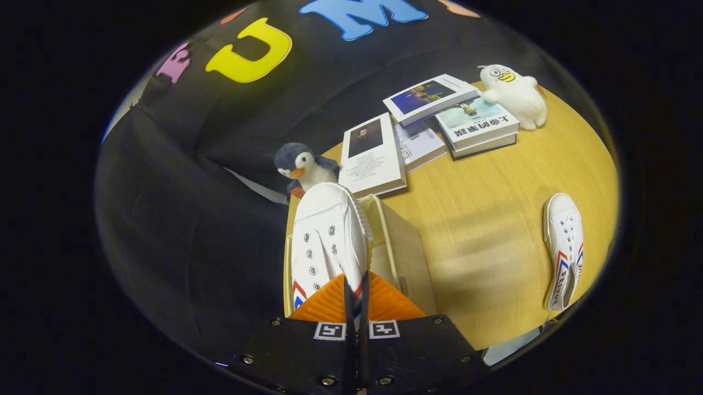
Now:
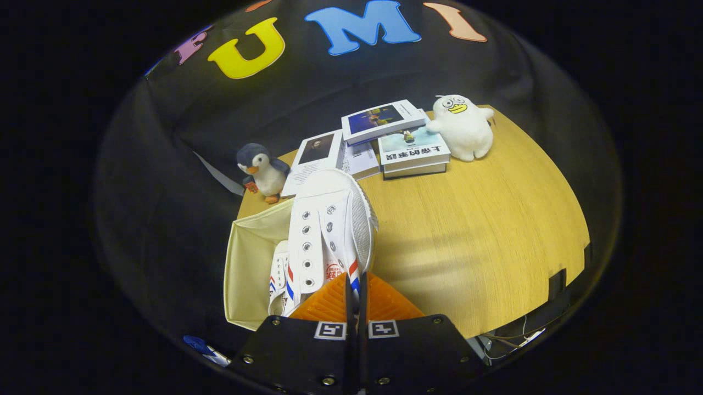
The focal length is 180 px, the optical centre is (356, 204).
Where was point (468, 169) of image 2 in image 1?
[535, 139]
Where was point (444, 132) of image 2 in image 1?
[503, 101]
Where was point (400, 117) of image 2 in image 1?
[450, 91]
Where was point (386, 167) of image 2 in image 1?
[457, 144]
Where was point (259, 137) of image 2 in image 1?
[294, 138]
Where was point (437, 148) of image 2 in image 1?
[504, 118]
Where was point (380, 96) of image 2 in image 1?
[413, 76]
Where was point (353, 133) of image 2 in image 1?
[406, 113]
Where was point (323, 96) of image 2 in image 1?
[352, 84]
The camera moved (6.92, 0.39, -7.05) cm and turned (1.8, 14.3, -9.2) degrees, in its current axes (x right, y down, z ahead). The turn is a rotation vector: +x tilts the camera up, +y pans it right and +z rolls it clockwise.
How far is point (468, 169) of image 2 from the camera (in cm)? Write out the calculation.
Same point in image 1: (535, 139)
Lens distortion: too large to triangulate
Estimated depth ≈ 39.1 cm
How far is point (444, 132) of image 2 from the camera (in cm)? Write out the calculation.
Same point in image 1: (503, 101)
Lens distortion: too large to triangulate
Estimated depth ≈ 37.5 cm
